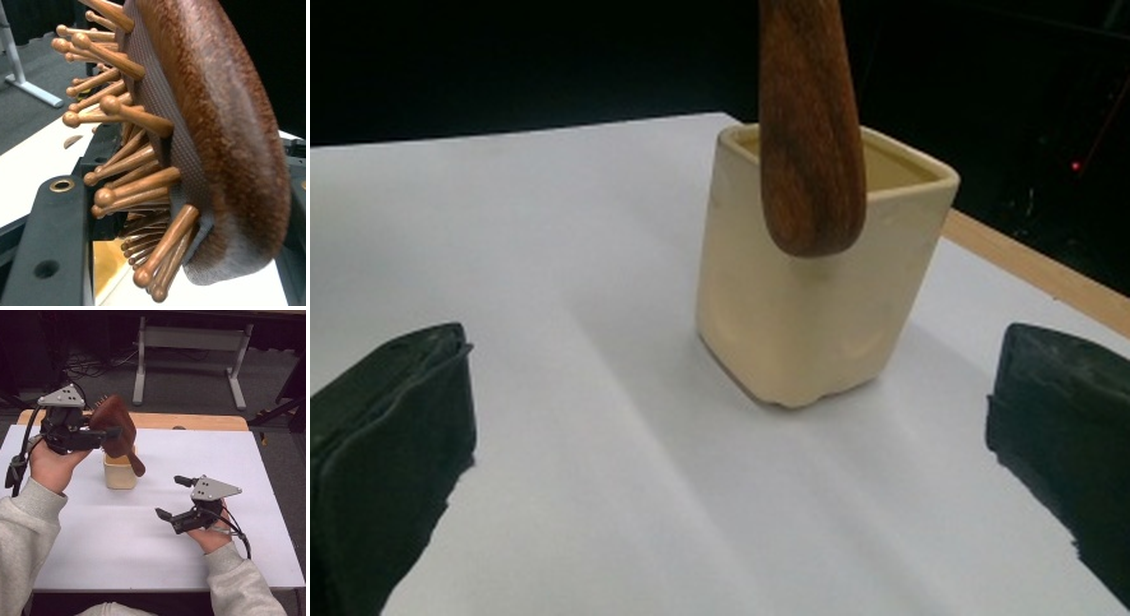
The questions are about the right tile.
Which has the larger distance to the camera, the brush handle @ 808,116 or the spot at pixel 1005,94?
It's the spot at pixel 1005,94.
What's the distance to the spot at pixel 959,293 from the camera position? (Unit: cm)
That's 37.3 cm.
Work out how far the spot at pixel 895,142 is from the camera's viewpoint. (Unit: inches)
Maybe 10.1 in.
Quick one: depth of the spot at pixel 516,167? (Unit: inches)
I'd say 17.6 in.
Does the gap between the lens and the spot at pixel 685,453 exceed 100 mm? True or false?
true
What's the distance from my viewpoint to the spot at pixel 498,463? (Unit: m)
The depth is 0.218 m.
